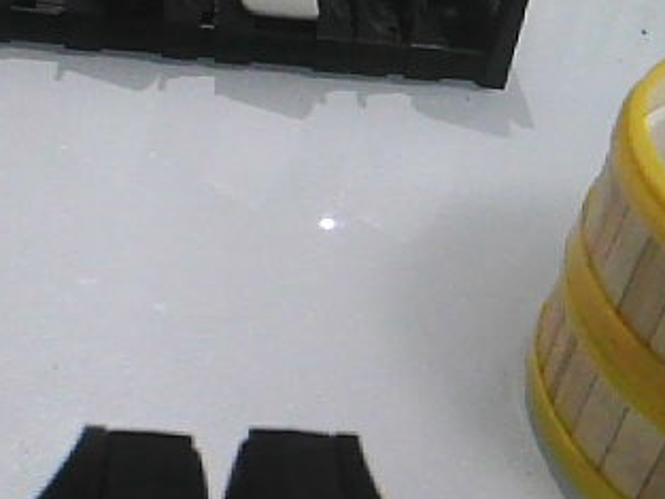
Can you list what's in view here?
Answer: There is a black rack-like object, a slatted barrel-shaped container with yellow bands, and two dark gripper fingers over a white surface.
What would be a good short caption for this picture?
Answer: Gripper above a white surface
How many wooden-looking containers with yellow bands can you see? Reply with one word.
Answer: One
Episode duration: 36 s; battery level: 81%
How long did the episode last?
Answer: 36 seconds
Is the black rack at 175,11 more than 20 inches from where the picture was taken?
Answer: yes
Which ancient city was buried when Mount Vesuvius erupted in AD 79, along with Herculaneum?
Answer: Pompeii
